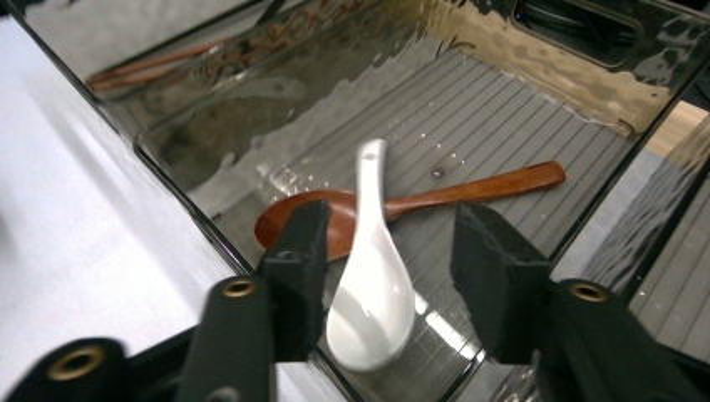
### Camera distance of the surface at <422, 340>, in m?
0.176m

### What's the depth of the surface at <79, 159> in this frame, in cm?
24.6cm

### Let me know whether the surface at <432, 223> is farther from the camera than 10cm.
yep

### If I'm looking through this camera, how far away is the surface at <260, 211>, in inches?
8.6in

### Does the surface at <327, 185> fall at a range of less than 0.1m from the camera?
nope

